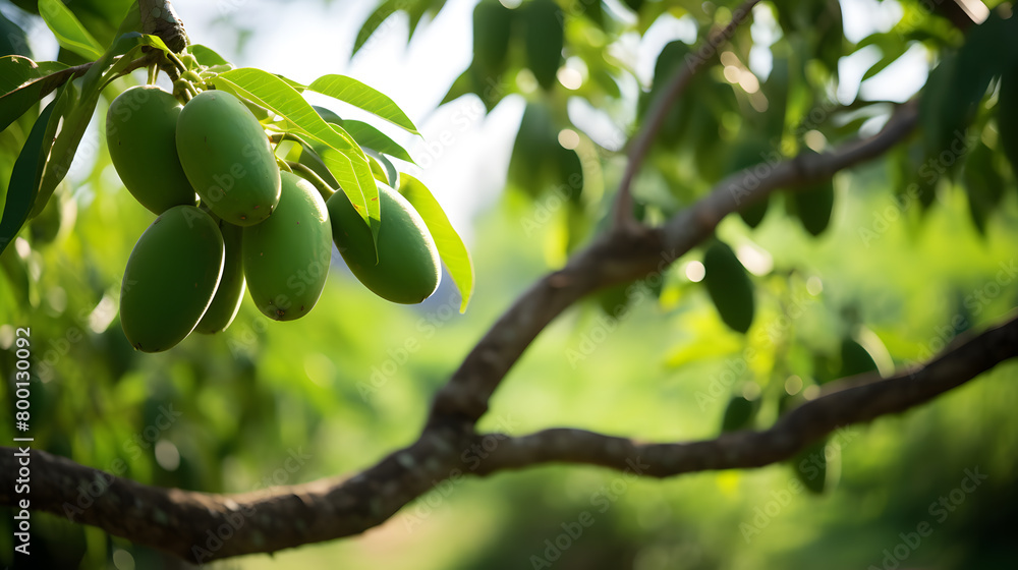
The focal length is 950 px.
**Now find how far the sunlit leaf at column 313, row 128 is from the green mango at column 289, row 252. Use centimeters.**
9 cm

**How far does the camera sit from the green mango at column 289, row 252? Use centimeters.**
65 cm

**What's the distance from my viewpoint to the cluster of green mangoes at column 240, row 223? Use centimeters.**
65 cm

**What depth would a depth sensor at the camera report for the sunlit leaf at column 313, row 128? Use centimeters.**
66 cm

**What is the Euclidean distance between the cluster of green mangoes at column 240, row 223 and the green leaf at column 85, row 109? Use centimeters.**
13 cm

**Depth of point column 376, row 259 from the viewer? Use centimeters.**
69 cm

